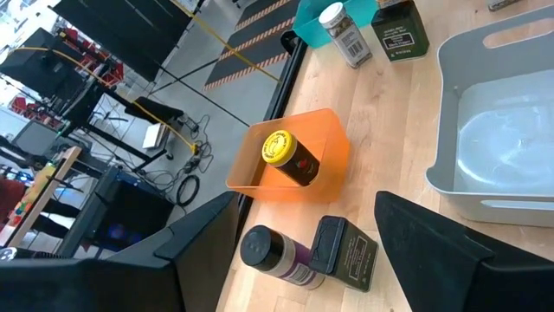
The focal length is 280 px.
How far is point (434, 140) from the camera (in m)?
0.348
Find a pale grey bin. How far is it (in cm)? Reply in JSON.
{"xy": [491, 172], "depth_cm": 29.0}
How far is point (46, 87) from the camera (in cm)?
233.7
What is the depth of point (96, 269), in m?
0.038
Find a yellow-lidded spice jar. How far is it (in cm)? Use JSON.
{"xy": [286, 154], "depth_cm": 34.7}
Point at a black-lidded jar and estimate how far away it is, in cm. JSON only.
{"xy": [272, 252], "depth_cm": 28.3}
